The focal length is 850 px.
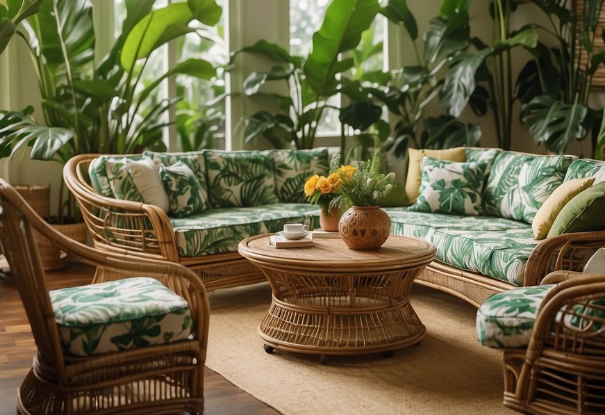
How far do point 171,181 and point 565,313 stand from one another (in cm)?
272

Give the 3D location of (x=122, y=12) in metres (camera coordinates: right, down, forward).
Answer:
(-1.38, -1.49, 6.46)

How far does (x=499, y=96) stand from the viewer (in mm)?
7106

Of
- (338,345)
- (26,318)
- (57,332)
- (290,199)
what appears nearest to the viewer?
(57,332)

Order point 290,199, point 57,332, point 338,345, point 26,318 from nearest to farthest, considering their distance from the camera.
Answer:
1. point 57,332
2. point 338,345
3. point 26,318
4. point 290,199

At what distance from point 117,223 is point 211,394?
162 cm

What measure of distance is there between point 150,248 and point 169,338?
1634 mm

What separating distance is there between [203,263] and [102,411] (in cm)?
178

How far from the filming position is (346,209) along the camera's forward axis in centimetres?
449

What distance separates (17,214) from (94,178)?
2.00 meters

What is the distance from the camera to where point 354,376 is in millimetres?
3782

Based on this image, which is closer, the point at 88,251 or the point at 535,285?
the point at 88,251

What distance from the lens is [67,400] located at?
120 inches

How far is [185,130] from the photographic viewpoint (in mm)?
6660

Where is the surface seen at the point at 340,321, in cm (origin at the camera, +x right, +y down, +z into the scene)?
(18, 53, 403)

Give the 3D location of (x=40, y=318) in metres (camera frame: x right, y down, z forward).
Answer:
(-0.94, 0.39, 3.05)

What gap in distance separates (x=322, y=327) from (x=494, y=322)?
1.00 metres

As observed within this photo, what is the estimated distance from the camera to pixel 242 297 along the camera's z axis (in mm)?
5265

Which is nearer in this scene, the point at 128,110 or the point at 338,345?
the point at 338,345

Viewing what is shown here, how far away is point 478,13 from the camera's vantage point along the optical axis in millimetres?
7265

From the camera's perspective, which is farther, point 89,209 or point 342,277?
point 89,209

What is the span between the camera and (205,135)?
268 inches

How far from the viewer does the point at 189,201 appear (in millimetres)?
5168
